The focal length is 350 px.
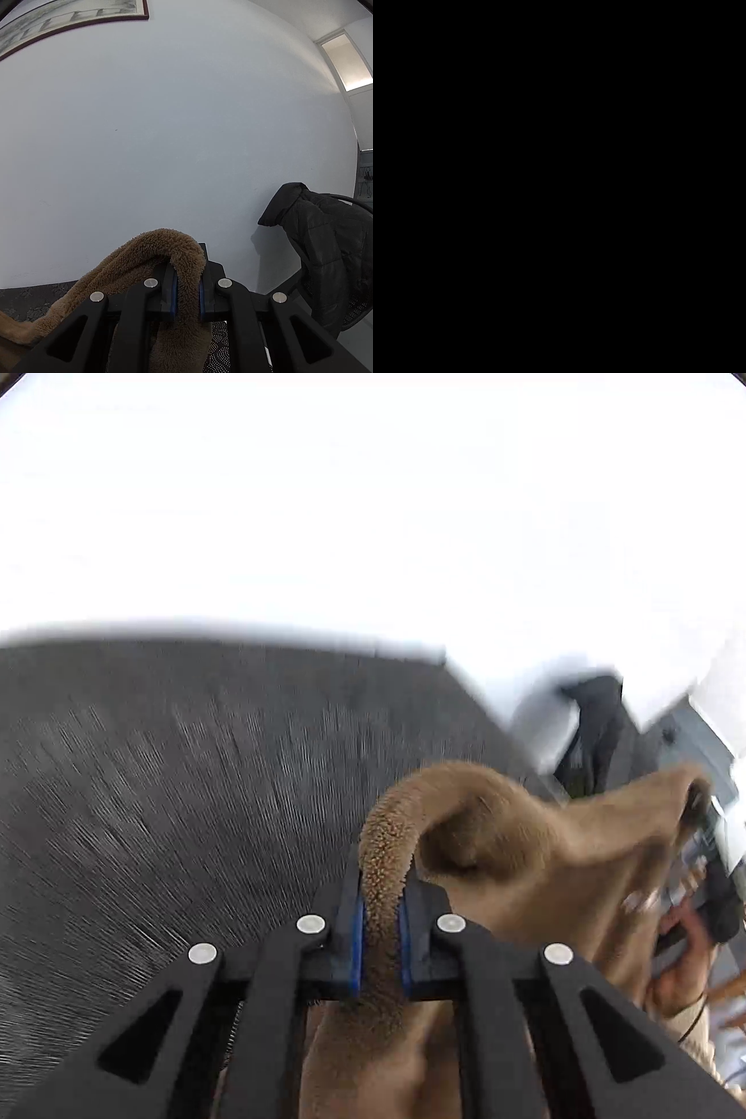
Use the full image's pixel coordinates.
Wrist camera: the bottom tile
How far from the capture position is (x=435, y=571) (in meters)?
0.51

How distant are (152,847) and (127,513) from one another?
1.218ft

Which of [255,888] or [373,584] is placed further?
[373,584]

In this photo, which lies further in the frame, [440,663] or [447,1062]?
[440,663]

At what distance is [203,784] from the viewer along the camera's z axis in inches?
10.78

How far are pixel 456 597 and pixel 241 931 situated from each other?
572 millimetres

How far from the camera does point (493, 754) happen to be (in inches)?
19.27

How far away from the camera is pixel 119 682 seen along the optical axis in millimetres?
315

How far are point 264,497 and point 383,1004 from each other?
1.546 feet

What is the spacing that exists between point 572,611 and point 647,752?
46.1cm

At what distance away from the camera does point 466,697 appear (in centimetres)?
59.4

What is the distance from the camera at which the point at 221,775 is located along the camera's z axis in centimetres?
29.0

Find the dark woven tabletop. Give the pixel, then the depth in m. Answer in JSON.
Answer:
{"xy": [156, 775], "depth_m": 0.260}

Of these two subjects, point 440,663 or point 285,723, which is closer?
point 285,723

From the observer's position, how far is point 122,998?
130mm

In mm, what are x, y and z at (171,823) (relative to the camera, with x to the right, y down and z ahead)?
(-156, 58, 237)

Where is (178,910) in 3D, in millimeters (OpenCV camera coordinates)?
(-131, 108, 192)

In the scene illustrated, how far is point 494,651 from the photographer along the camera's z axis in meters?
0.69
